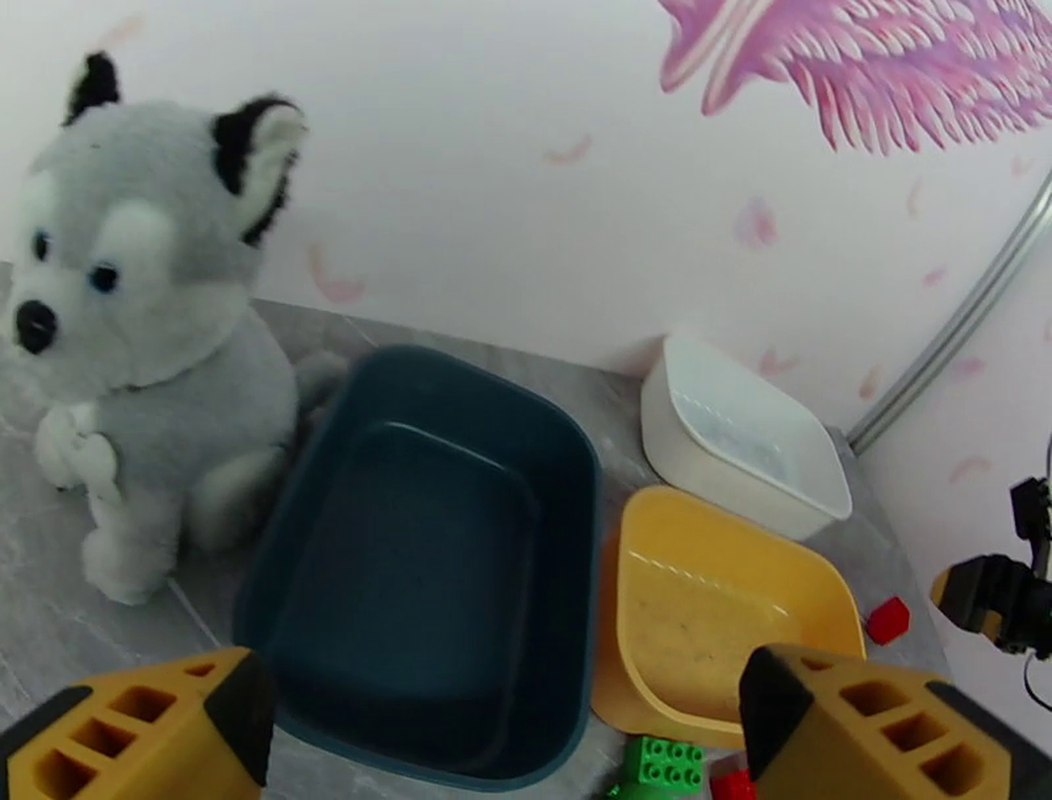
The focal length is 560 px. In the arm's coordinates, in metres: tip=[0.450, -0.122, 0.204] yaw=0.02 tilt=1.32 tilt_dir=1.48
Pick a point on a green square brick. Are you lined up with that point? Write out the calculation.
Green square brick: at (655, 762)
Spot straight below the gripper: (373, 769)
Gap right in the image ≈ 0.171 m
Gap up in the image ≈ 0.020 m
Image right, in the arm's axes = (cos(yaw), sin(yaw)) = (cos(0.02), sin(0.02)) = (1.000, 0.020)
Image up, in the arm's axes = (-sin(yaw), cos(yaw)) = (-0.020, 1.000)
Move = gap right * image right + gap up * image up = 0.171 * (1.000, 0.020) + 0.020 * (-0.020, 1.000) = (0.171, 0.023) m
Goal = tip + move = (0.450, -0.122) + (0.171, 0.023) = (0.621, -0.099) m
Distance to move = sqrt(0.171^2 + 0.023^2) = 0.173 m
Lined up (within 0.02 m)? 0.173 >= 0.02, so no
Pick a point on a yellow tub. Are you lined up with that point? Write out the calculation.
Yellow tub: at (702, 587)
Spot straight below the gripper: (373, 769)
Gap right in the image ≈ 0.247 m
Gap up in the image ≈ 0.161 m
Image right, in the arm's axes = (cos(yaw), sin(yaw)) = (cos(0.02), sin(0.02)) = (1.000, 0.020)
Image up, in the arm's axes = (-sin(yaw), cos(yaw)) = (-0.020, 1.000)
Move = gap right * image right + gap up * image up = 0.247 * (1.000, 0.020) + 0.161 * (-0.020, 1.000) = (0.244, 0.166) m
Goal = tip + move = (0.450, -0.122) + (0.244, 0.166) = (0.694, 0.044) m
Distance to move = sqrt(0.244^2 + 0.166^2) = 0.295 m
Lined up (within 0.02 m)? 0.295 >= 0.02, so no
